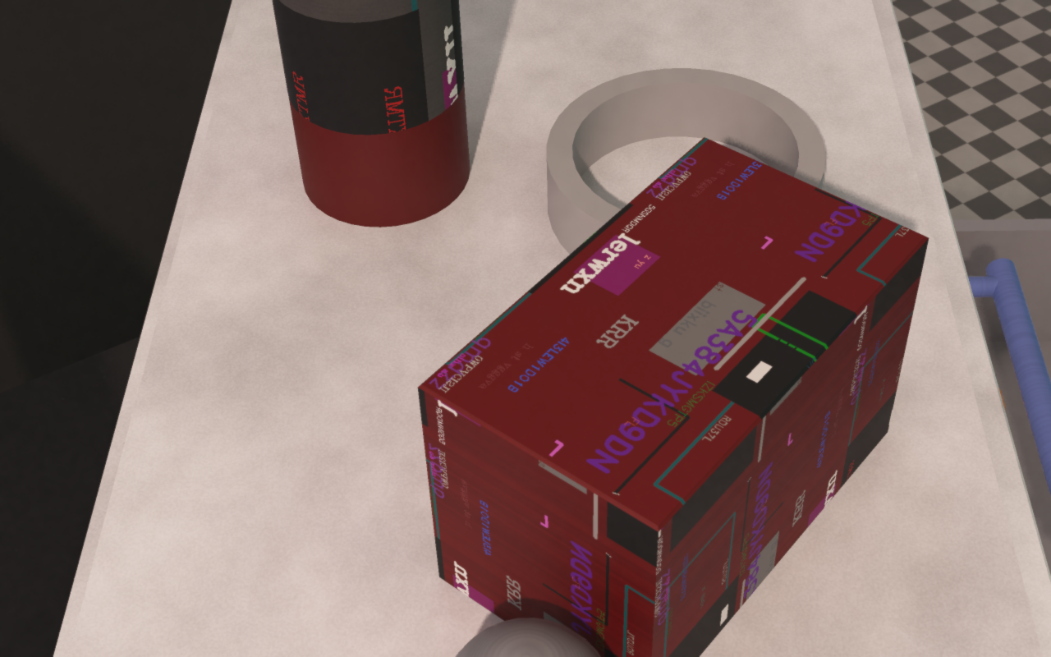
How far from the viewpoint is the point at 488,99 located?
577mm

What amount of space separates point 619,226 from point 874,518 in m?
0.11

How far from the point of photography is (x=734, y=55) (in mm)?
593

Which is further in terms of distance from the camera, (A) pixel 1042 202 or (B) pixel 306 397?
(A) pixel 1042 202

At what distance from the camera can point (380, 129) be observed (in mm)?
497

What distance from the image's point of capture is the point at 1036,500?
2.276ft

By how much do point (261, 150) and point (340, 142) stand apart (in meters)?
0.07

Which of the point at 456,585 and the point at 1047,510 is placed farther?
the point at 1047,510

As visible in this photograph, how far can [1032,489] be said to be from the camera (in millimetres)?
698

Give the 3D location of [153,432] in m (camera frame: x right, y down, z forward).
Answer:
(-0.113, 0.031, 0.463)

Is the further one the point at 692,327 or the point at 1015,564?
the point at 1015,564

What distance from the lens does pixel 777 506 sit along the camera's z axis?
39.8 centimetres

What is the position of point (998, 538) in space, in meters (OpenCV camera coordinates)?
(0.132, 0.059, 0.426)

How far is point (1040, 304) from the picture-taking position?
0.75m

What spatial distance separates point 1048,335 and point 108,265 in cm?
70.5

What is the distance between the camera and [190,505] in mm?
443

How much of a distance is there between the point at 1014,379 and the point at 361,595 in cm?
43.7

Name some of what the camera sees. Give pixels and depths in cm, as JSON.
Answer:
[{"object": "box", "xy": [669, 406], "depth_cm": 35.9}]
